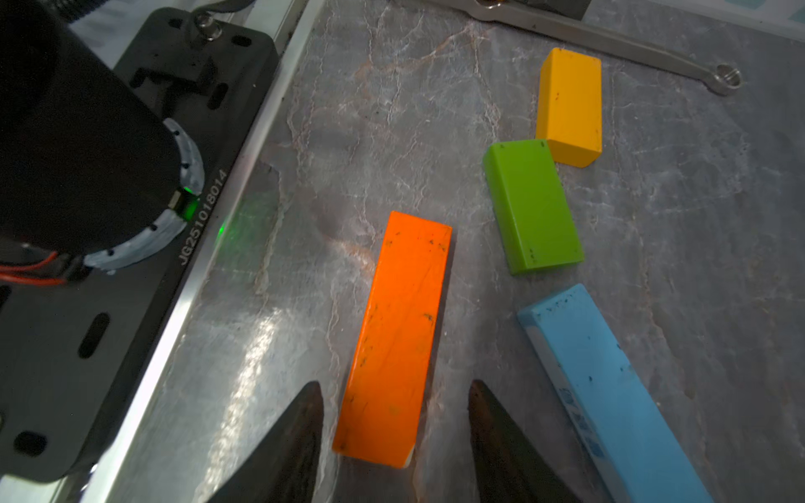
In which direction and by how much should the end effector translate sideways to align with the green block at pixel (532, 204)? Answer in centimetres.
Looks like 6.3 centimetres right.

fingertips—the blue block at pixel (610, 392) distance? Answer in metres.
roughly 0.087 metres

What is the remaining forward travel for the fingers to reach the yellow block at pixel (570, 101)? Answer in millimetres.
It's 105 millimetres.

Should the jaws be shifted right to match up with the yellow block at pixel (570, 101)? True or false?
True

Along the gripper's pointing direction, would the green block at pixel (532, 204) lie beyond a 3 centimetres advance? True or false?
True

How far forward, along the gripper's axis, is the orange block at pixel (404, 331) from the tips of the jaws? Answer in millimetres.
About 24 millimetres.

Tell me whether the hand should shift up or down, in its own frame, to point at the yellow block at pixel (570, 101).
It's up in the gripper's frame.

